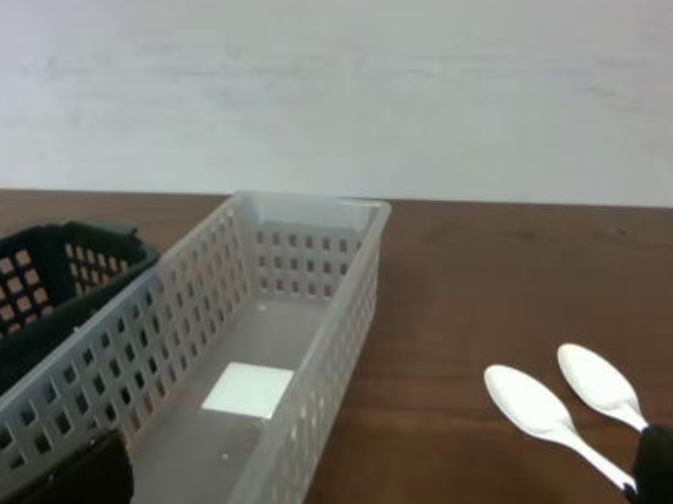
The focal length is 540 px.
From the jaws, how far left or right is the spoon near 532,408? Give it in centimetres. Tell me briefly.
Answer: The TCP must translate sideways to align with the spoon near 532,408, by 10 cm right.
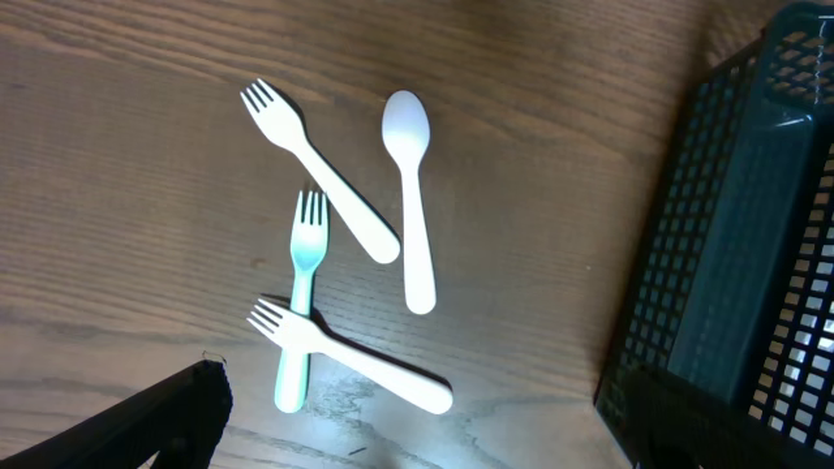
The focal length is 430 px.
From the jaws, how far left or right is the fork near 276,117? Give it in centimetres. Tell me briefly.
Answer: The TCP must translate sideways to align with the fork near 276,117, by 10 cm left.
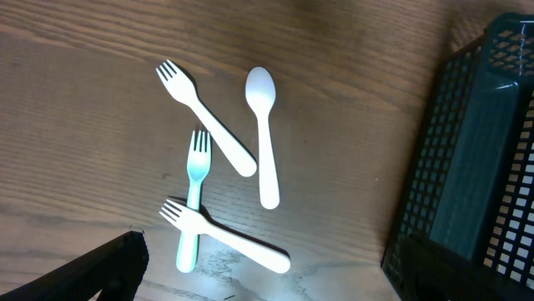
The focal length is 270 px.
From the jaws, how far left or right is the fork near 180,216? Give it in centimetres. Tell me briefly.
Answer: The TCP must translate sideways to align with the fork near 180,216, by 10 cm left.
